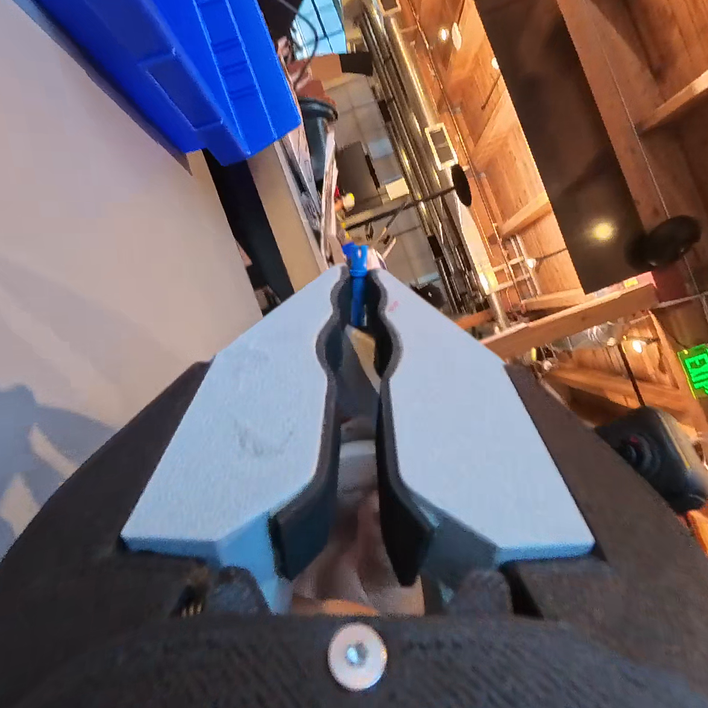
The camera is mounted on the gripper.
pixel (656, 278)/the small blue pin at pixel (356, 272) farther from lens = Pixel (656, 278)
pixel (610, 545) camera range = 6.6 cm
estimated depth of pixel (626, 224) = 370.7 cm
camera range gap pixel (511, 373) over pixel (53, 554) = 2.7 cm
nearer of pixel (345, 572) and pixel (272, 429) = Pixel (272, 429)
